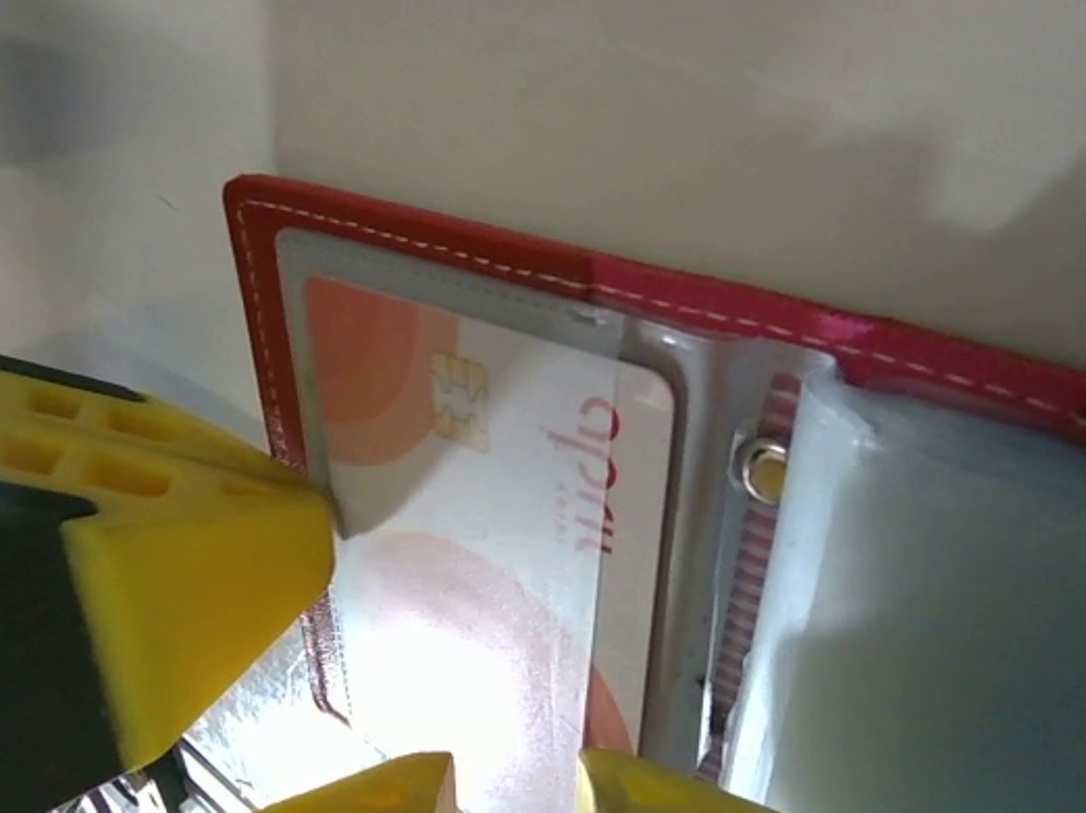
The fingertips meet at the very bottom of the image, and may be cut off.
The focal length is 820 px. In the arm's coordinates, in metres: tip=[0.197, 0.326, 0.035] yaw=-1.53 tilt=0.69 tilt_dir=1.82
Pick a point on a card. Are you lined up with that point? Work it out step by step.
Card: at (487, 520)
Going straight down, the gripper lands at: (595, 710)
Gap right in the image ~ -0.018 m
Gap up in the image ~ 0.021 m
Image right, in the arm's axes = (cos(yaw), sin(yaw)) = (cos(-1.53), sin(-1.53)) = (0.041, -0.999)
Image up, in the arm's axes = (-sin(yaw), cos(yaw)) = (0.999, 0.041)
Move = gap right * image right + gap up * image up = -0.018 * (0.041, -0.999) + 0.021 * (0.999, 0.041) = (0.020, 0.019) m
New position = tip + move = (0.197, 0.326) + (0.020, 0.019) = (0.217, 0.345) m
Length of the move = sqrt(0.020**2 + 0.019**2) = 0.028 m
Lined up (within 0.02 m)? 0.028 >= 0.02, so no
